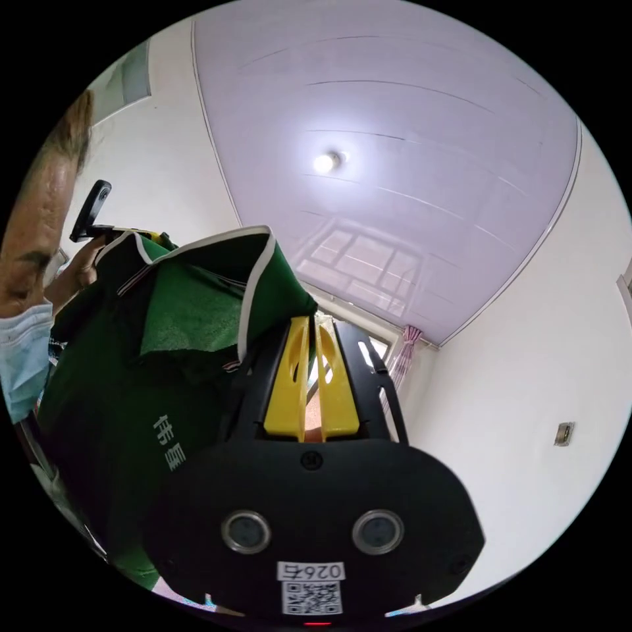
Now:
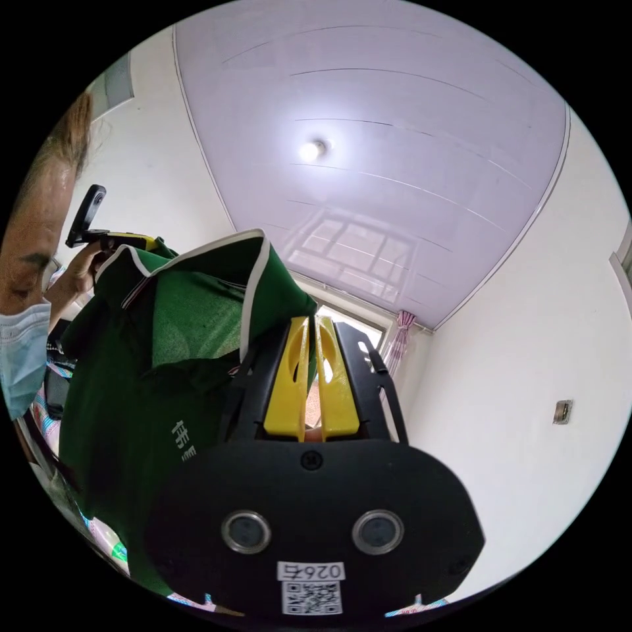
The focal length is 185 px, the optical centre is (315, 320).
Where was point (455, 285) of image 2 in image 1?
[462, 301]
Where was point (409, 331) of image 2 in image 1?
[415, 346]
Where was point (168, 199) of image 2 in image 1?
[180, 203]
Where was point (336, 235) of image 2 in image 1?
[345, 246]
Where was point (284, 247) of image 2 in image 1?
[292, 256]
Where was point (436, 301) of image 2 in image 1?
[442, 316]
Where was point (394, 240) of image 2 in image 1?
[402, 254]
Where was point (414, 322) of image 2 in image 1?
[420, 337]
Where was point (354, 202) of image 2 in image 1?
[365, 215]
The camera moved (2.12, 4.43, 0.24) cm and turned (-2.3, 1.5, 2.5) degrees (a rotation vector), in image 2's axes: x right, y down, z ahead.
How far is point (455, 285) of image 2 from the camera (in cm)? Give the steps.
In image 1: (462, 301)
Lens distortion: too large to triangulate
Depth ≈ 170.5 cm
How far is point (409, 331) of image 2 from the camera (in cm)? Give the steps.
In image 1: (415, 346)
Lens distortion: too large to triangulate
Depth ≈ 264.0 cm
